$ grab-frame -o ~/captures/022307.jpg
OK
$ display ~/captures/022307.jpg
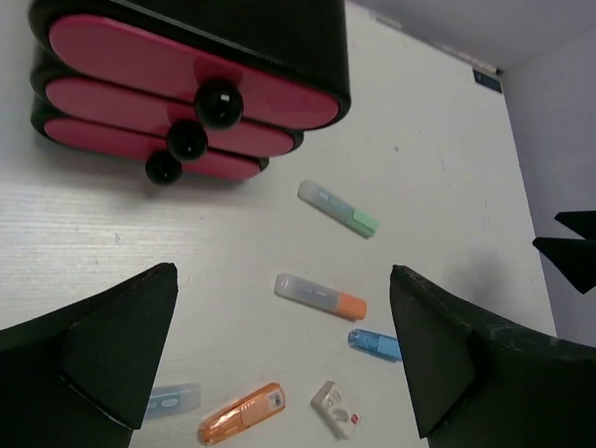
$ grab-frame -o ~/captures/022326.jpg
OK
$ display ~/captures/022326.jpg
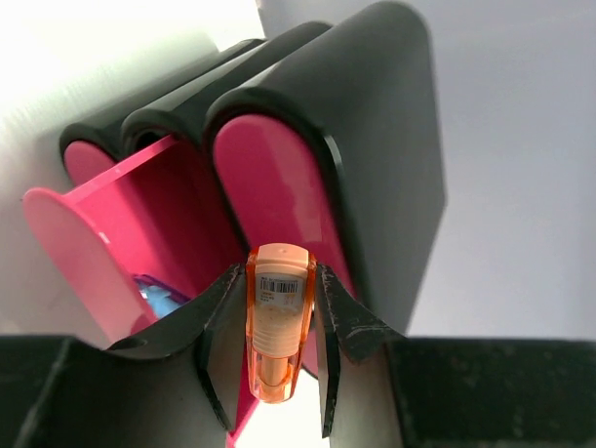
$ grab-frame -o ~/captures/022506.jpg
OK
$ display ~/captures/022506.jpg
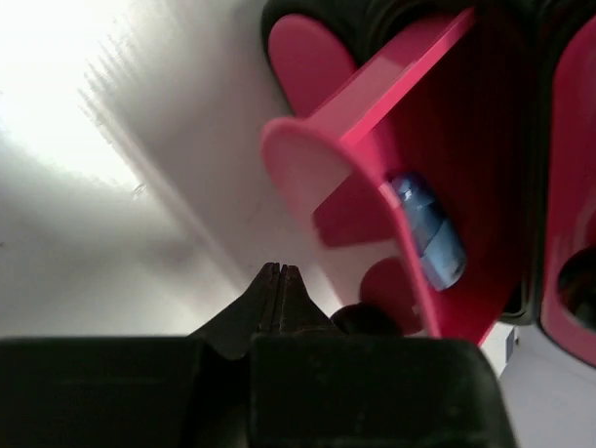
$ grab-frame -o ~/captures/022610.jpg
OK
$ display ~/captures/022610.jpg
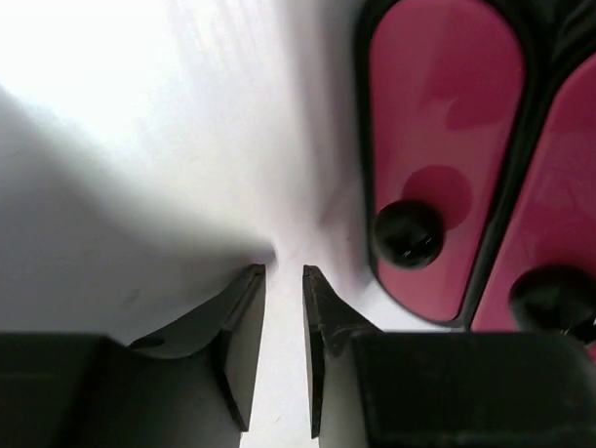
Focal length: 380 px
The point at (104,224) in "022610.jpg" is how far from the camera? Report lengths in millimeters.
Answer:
The depth of the point at (104,224) in "022610.jpg" is 96 millimetres.
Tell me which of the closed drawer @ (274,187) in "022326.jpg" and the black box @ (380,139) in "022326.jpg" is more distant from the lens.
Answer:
Given the closed drawer @ (274,187) in "022326.jpg" and the black box @ (380,139) in "022326.jpg", the farther one from the lens is the black box.
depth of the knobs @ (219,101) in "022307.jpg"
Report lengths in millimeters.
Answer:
The camera is separated from the knobs @ (219,101) in "022307.jpg" by 227 millimetres.
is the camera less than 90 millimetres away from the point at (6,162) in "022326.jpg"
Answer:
no
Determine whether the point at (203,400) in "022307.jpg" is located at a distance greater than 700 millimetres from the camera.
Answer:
no
